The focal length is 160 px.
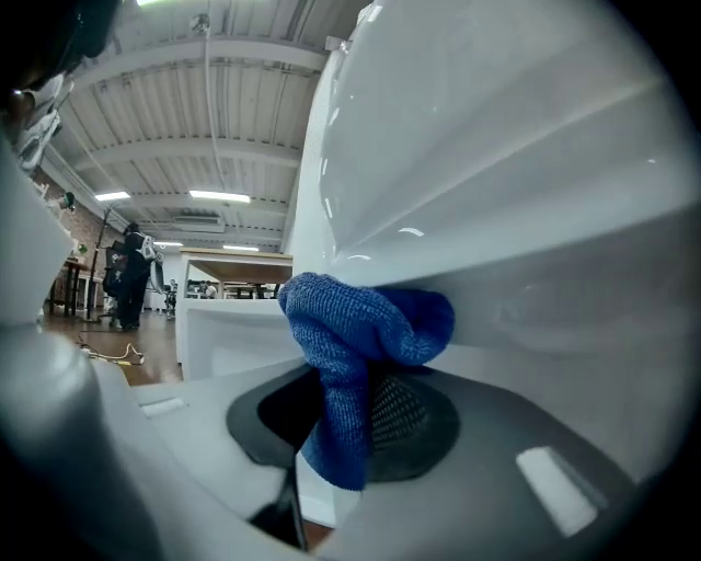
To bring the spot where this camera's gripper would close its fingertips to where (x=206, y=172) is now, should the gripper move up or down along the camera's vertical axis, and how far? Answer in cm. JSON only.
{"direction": "up", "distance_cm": 195.3}

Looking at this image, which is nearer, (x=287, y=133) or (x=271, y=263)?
(x=271, y=263)

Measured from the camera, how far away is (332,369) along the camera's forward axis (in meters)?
0.08

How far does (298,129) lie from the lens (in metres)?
1.91

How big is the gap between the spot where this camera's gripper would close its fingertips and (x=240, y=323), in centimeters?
17.0

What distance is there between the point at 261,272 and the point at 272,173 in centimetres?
240.2

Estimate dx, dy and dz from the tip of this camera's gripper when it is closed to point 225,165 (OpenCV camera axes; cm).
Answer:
(-212.2, -198.5, 206.3)

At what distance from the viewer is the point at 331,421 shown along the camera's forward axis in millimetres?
76

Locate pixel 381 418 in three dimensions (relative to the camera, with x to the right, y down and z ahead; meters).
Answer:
(0.018, 0.076, 0.073)

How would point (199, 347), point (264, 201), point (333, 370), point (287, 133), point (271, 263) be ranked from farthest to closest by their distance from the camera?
point (264, 201)
point (287, 133)
point (271, 263)
point (199, 347)
point (333, 370)

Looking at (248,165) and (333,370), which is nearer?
(333,370)

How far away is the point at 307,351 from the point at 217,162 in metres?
3.42

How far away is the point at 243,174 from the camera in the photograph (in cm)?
248.1

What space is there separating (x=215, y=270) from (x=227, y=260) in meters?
0.29

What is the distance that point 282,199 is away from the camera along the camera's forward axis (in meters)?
3.36

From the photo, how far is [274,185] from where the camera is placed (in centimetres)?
290.2

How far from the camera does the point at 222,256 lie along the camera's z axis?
929mm

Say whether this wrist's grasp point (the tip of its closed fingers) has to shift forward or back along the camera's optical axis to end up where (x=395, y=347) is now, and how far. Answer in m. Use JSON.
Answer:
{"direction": "back", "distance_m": 0.030}

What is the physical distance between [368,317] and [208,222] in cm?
494.9

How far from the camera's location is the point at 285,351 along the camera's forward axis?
0.607ft

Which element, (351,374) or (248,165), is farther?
(248,165)

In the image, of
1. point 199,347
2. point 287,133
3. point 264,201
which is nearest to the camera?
point 199,347

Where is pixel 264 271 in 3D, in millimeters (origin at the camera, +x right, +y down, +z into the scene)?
(-647, -46, 1212)

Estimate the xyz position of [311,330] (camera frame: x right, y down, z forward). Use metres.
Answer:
(-0.018, 0.027, 0.081)

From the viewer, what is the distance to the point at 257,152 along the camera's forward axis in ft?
6.60

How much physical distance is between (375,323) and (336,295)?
2.3 cm
